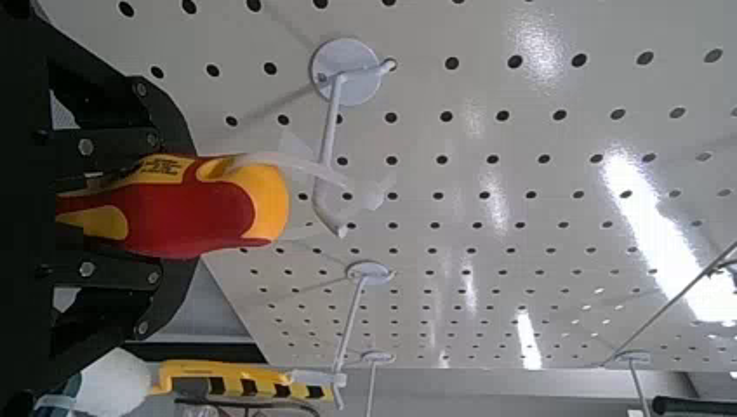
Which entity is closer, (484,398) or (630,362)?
(630,362)

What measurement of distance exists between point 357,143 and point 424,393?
1825 millimetres

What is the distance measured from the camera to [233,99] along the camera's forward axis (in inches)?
7.71

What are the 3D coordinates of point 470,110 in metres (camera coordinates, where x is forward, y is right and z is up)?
(0.194, 0.051, 0.053)

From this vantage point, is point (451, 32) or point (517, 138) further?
point (517, 138)

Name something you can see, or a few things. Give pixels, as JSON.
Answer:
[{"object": "white hook wire", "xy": [329, 148]}]

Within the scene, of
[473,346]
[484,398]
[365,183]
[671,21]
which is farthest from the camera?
[484,398]

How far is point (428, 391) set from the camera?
5.791ft

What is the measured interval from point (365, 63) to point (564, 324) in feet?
1.05

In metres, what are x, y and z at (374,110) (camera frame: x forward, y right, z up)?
(0.197, 0.002, 0.054)

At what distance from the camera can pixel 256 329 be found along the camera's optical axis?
397 millimetres

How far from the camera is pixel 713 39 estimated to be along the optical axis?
163mm

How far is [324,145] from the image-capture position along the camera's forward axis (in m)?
0.14

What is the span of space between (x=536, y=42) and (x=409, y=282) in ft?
0.67

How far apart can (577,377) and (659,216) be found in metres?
1.69

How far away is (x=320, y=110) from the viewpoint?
0.20 m

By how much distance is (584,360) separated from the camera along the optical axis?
42.6 cm

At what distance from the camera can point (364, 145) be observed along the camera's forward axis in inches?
8.39
